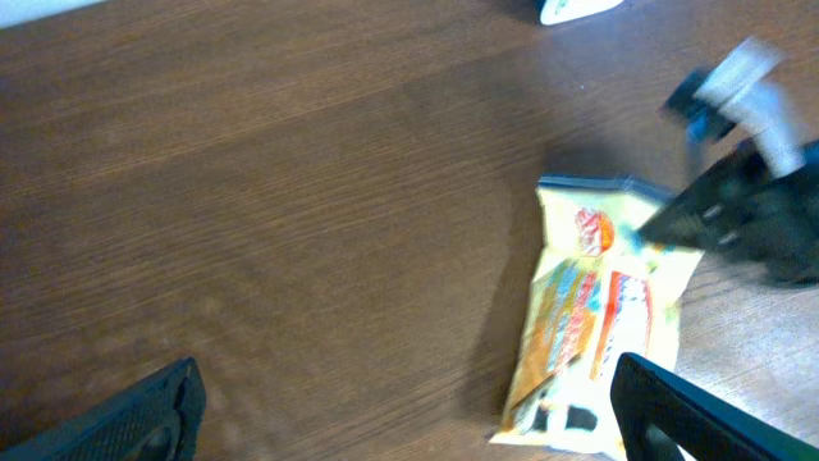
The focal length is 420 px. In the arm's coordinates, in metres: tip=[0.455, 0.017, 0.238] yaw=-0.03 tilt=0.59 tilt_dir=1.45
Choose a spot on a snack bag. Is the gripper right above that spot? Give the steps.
Snack bag: at (609, 281)
Where the gripper would land: (391, 312)
Error right in the picture ~ 0.171 m
Error up in the picture ~ 0.027 m
Picture right, in the arm's axes = (cos(yaw), sin(yaw)) = (cos(-0.03), sin(-0.03)) = (1.000, -0.030)
Picture up, in the arm's axes = (-sin(yaw), cos(yaw)) = (0.030, 1.000)
Move = error right * picture right + error up * picture up = 0.171 * (1.000, -0.030) + 0.027 * (0.030, 1.000) = (0.172, 0.022) m
New position = tip + move = (0.455, 0.017) + (0.172, 0.022) = (0.627, 0.039) m
Length of the move = sqrt(0.172**2 + 0.022**2) = 0.173 m
Lined up (within 0.02 m)? 0.173 >= 0.02, so no
